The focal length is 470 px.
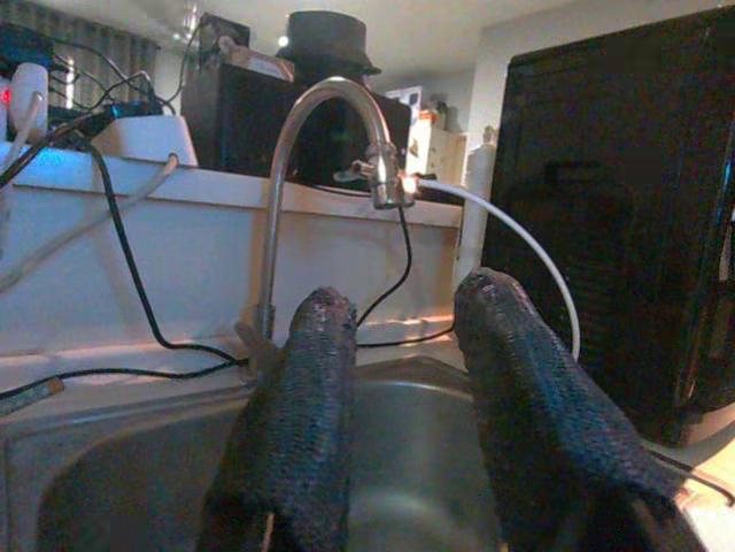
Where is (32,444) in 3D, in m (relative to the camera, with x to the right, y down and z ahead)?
(-0.269, 0.130, 0.366)

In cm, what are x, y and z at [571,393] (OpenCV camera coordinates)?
(2.7, 1.6, 6.4)

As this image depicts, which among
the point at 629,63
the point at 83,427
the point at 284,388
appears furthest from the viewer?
the point at 629,63

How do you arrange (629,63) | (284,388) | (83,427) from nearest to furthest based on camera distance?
(284,388)
(83,427)
(629,63)

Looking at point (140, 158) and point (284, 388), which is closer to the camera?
point (284, 388)

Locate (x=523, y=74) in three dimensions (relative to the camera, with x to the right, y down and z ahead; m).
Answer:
(0.200, -0.273, 0.612)

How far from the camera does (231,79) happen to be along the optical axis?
60.3 cm

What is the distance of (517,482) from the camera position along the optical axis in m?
0.07

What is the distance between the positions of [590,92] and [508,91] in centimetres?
12.2

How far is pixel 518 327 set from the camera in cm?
7.8

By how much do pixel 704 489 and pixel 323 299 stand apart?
1.587ft

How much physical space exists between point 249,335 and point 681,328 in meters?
0.47

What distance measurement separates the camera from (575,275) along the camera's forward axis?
566mm

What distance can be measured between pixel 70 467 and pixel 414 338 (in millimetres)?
478

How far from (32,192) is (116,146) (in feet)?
0.28

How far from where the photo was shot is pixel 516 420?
6.7 cm

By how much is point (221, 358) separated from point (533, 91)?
20.35 inches

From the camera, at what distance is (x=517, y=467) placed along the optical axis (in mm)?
66

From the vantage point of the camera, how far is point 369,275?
2.356 ft

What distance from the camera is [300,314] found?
0.304 ft

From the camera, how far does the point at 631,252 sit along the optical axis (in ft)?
1.69

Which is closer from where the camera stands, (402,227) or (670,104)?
(670,104)

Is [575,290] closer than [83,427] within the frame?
No
